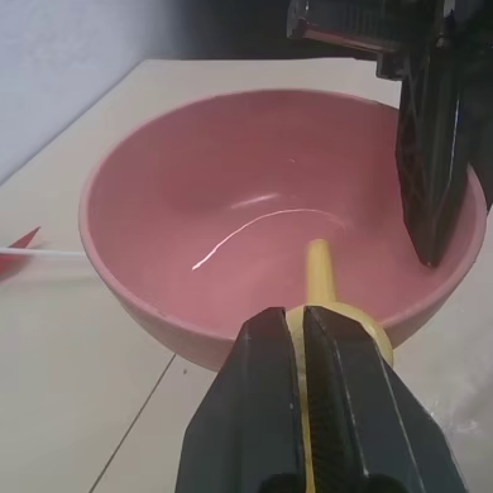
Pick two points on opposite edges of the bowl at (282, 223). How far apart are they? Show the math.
Real size: about 11.9 cm
Endpoints: (85, 249), (481, 198)
Size in pixels = sqrt((481 - 85)^2 + (249 - 198)^2) = 399 px
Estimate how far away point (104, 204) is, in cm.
17.1
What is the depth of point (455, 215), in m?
0.15
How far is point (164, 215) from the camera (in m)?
0.20
